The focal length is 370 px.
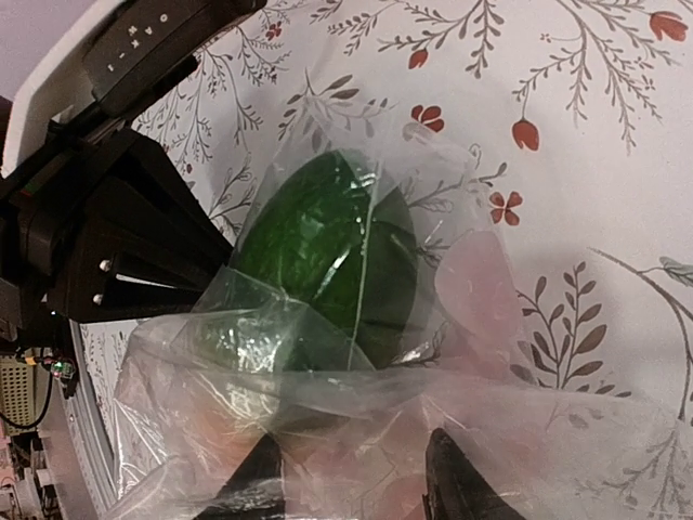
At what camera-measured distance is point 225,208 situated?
0.633ft

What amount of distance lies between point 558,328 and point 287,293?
8.2 centimetres

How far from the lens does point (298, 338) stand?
9.7 cm

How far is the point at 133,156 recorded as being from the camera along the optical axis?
11.9cm

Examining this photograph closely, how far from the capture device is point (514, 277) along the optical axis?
4.24 inches

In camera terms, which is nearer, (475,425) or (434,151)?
(475,425)

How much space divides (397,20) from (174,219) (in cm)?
12.9

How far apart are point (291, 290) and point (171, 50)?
0.072 metres

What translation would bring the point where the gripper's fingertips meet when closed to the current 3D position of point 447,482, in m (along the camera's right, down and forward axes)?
(0.021, -0.003, -0.024)

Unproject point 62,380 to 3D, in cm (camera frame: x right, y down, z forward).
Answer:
(-35.6, 15.2, 34.6)

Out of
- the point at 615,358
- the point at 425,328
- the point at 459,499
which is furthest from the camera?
the point at 425,328

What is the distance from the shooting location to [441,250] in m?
0.121

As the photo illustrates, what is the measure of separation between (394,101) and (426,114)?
0.053ft

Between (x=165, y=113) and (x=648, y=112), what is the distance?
310 millimetres

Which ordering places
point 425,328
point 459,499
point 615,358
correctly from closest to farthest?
point 459,499
point 615,358
point 425,328

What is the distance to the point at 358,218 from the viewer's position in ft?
0.329

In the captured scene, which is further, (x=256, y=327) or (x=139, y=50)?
(x=256, y=327)

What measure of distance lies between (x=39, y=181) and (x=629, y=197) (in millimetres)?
181

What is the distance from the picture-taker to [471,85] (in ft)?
0.397

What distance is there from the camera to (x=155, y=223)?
0.117 meters

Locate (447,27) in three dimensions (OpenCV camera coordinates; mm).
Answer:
(41, -95, 128)

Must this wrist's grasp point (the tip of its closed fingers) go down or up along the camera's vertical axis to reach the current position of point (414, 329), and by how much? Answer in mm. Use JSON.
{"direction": "up", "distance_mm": 29}

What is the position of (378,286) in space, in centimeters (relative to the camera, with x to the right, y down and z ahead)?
(0.8, 0.8, 10.2)

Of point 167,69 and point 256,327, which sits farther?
point 256,327

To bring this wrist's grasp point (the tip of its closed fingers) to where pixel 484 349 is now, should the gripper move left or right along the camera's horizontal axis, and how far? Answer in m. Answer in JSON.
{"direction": "right", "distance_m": 0.042}

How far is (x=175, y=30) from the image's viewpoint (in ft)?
0.232

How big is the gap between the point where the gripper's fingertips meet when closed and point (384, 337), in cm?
3.3
